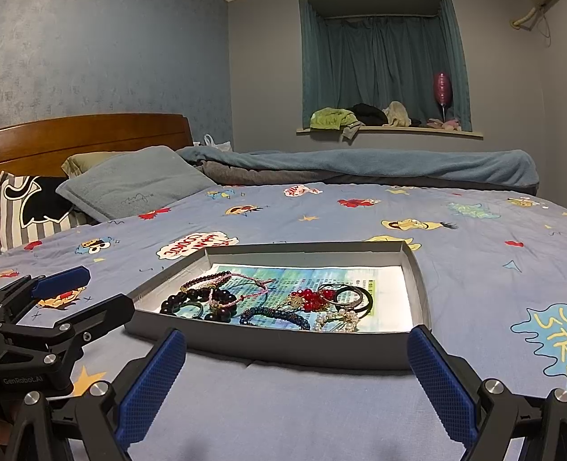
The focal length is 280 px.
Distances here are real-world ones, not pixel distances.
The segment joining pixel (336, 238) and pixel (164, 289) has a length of 29.6cm.
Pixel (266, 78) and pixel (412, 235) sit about 236.9cm from each other.
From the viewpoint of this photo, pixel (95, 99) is 117.9cm away.
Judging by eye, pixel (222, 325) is 19.4cm from the camera.
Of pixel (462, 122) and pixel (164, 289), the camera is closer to pixel (164, 289).
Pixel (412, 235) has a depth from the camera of 44.9cm.
